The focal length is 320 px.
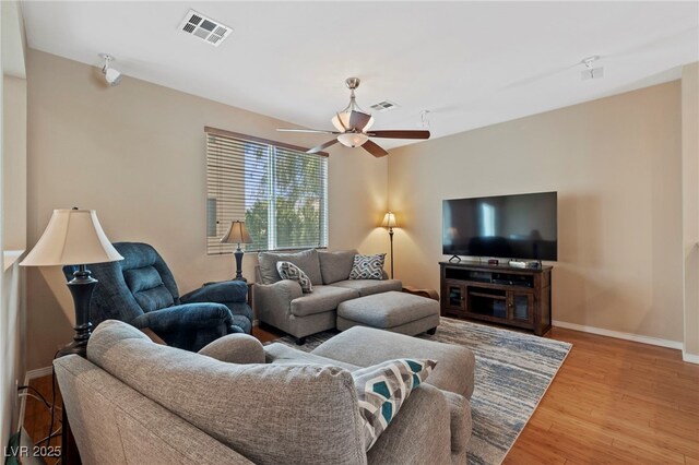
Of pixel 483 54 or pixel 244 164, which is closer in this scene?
pixel 483 54

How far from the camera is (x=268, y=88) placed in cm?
326

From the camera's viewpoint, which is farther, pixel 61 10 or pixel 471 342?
pixel 471 342

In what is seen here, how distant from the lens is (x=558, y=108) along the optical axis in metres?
3.82

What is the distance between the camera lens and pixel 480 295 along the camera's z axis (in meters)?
3.97

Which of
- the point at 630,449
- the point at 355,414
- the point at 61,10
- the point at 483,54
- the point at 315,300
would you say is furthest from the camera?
the point at 315,300

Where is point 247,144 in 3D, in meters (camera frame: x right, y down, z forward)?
(-1.24, -1.07, 3.87)

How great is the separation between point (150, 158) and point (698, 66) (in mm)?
5105

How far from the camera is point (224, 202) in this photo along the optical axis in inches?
144

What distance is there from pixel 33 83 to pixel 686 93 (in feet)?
18.2

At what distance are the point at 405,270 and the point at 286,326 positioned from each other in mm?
2710

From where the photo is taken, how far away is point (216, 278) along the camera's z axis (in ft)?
11.8

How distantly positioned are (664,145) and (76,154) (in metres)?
5.49

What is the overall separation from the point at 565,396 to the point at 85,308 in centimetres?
294

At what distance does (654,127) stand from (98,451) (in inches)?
188

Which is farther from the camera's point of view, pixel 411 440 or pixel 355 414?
pixel 411 440

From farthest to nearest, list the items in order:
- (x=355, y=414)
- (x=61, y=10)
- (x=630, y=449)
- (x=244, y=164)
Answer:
(x=244, y=164) → (x=61, y=10) → (x=630, y=449) → (x=355, y=414)

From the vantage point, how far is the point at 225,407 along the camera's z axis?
2.14 feet

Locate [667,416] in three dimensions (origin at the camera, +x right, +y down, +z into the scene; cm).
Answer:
(202, 117, 202)

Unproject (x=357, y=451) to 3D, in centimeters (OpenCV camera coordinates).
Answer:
(2, 44, 64)

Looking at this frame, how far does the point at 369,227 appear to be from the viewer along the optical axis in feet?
17.7

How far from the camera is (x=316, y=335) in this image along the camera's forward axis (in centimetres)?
344

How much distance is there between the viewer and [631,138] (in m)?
3.37
